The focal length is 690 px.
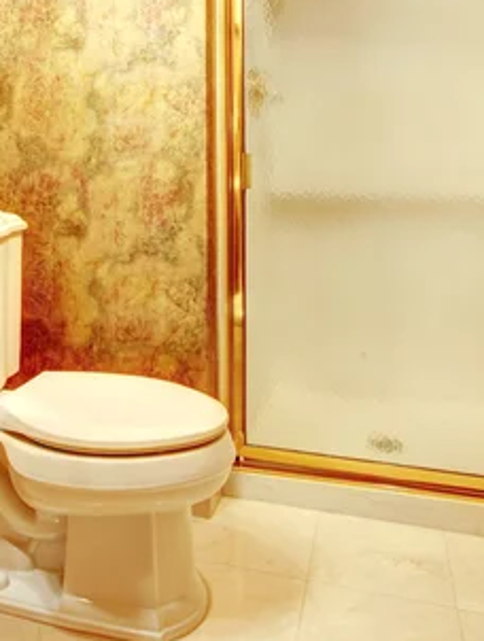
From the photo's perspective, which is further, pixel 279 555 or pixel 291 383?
pixel 291 383

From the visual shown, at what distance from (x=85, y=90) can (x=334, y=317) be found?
37.4 inches

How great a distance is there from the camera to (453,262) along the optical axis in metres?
1.91

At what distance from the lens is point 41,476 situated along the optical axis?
50.2 inches

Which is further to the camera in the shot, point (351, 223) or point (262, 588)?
point (351, 223)

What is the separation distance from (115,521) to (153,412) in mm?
227

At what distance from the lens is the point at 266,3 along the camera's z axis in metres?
1.85

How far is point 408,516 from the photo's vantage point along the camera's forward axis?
1.91m

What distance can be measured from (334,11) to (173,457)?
4.28ft

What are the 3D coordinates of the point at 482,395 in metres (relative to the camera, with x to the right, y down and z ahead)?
(0.64, 0.19, 1.93)

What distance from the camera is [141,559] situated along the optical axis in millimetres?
1401

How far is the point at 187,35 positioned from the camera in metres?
1.70

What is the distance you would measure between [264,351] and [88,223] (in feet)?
2.05

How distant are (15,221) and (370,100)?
1.03 meters

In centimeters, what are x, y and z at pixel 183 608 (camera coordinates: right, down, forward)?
(-12, 56, 145)

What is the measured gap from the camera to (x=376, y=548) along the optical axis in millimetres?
1796

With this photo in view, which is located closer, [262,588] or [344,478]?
[262,588]

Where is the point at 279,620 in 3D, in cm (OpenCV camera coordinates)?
(7, 60, 150)

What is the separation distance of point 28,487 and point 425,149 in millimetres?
1314

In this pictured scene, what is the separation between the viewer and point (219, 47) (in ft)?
5.93

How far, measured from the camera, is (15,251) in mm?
1507
